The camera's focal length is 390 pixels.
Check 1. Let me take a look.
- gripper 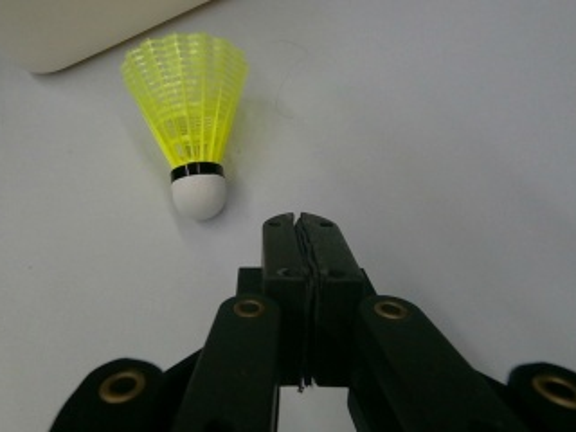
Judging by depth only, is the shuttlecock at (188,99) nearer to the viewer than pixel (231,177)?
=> yes
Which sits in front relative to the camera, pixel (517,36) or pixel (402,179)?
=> pixel (402,179)
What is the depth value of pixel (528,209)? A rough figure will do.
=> approx. 19 centimeters
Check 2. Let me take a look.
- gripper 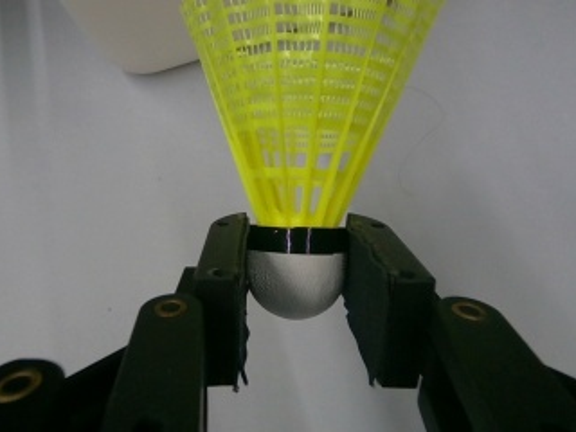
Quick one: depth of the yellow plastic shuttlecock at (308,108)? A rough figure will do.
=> approx. 7 centimeters
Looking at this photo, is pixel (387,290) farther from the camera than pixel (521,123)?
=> no
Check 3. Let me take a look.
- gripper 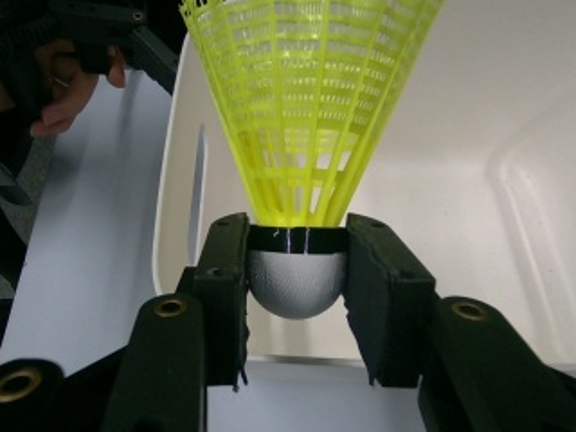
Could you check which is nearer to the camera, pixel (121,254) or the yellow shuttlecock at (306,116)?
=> the yellow shuttlecock at (306,116)
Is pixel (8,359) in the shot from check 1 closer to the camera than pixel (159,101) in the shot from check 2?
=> yes
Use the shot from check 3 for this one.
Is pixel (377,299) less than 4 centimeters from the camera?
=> no
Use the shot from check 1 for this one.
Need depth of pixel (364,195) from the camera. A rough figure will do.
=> approx. 20 centimeters
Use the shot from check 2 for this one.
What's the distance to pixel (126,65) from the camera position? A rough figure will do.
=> approx. 22 centimeters
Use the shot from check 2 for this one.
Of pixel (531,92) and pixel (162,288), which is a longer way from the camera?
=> pixel (531,92)
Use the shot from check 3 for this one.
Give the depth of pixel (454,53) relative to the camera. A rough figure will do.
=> approx. 25 centimeters
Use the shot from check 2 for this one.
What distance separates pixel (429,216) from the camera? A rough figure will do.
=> approx. 20 centimeters
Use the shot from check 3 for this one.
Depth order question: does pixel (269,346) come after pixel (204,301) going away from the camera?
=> yes
